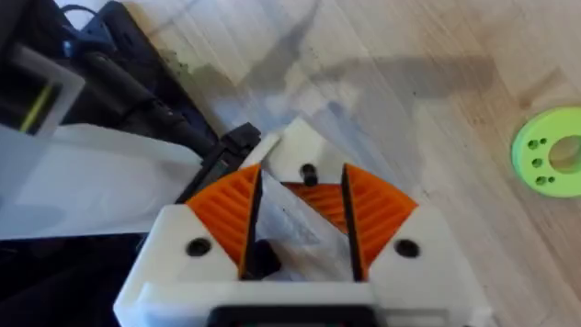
Prompt: Is the spot at pixel column 279, row 260 in front of the black screw near column 309, row 171, as seen from the camera? True or false?
Response: False

Prompt: From this vantage point, how far off is the white holder near column 290, row 149? Report lengths in centimetres.
Response: Roughly 20.2 cm

Prompt: I'm wondering how far the spot at pixel column 389, row 220 is from the black screw near column 309, row 171. Report lengths in centimetres.
Response: Roughly 7.6 cm

Prompt: Estimate, in the real 3D scene, the distance from the spot at pixel column 384, row 265 to the white holder near column 290, row 149. Report lengths in centimetres.
Response: Roughly 10.4 cm

Prompt: What's the camera depth reading for the spot at pixel column 9, row 224? Report lengths in centimetres.
Response: Roughly 13.5 cm

Prompt: Distance, the spot at pixel column 279, row 260 to the spot at pixel column 9, row 224? Report lengths in centimetres.
Response: Roughly 32.8 cm

